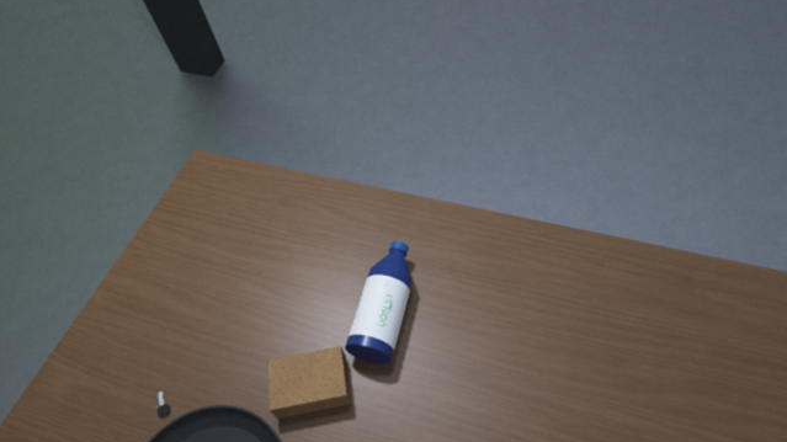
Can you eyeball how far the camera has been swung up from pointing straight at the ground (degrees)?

35 degrees

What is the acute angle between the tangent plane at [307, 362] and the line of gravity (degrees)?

90 degrees

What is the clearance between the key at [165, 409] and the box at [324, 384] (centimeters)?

16 centimetres

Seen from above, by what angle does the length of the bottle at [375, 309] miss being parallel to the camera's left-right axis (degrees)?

75 degrees

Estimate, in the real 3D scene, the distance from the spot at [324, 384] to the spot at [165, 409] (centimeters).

25 centimetres

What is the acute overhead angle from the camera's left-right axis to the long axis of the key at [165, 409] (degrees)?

65 degrees

